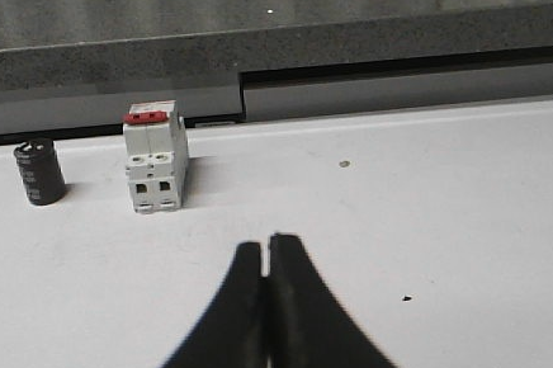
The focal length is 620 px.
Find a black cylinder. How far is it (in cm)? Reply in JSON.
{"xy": [37, 163], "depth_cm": 48.4}
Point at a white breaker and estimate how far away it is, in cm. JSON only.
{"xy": [156, 140], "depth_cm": 46.6}
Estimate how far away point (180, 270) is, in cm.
41.2
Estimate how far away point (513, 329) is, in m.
0.34
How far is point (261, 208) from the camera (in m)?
0.47
